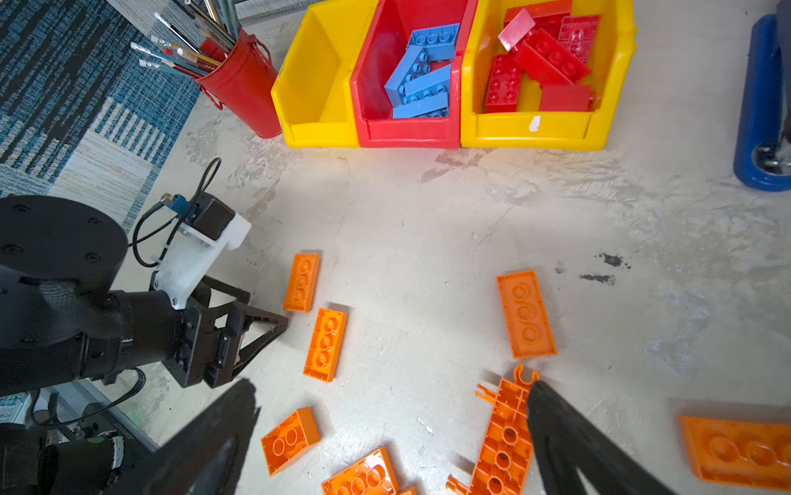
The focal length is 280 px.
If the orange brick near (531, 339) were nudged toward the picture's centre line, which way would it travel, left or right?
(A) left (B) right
A
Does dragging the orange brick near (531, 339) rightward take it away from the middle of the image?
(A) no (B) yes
B
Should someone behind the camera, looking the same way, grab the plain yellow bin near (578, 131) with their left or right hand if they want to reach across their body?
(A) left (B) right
A
